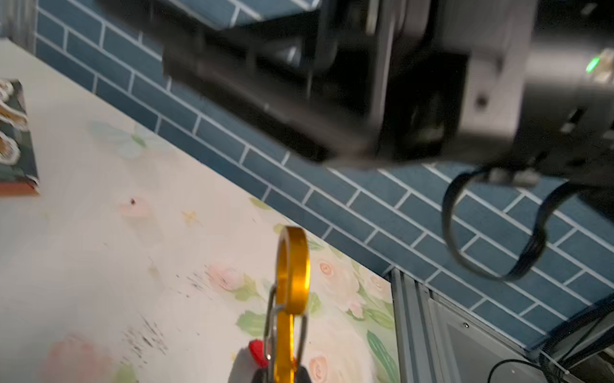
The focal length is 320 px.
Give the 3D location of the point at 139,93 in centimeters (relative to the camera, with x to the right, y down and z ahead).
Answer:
(-27.4, -14.8, 49.9)

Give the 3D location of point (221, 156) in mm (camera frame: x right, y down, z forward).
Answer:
(-144, -53, 522)

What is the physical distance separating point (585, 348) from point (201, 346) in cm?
59.2

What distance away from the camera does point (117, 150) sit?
40.3 centimetres

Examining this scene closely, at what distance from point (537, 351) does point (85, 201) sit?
0.719 meters

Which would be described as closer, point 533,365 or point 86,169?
point 86,169

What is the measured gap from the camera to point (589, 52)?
0.300ft

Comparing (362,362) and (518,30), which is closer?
(518,30)

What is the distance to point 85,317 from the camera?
0.246 meters

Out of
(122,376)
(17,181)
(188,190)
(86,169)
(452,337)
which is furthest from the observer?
(452,337)

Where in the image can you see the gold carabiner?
(292, 279)

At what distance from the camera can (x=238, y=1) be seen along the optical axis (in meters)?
0.420

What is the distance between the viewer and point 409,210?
0.512m

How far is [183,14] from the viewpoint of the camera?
0.256 ft

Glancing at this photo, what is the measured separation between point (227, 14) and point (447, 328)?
21.27 inches

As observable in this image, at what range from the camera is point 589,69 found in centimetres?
9.1

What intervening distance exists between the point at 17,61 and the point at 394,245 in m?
0.628

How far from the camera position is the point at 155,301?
289mm
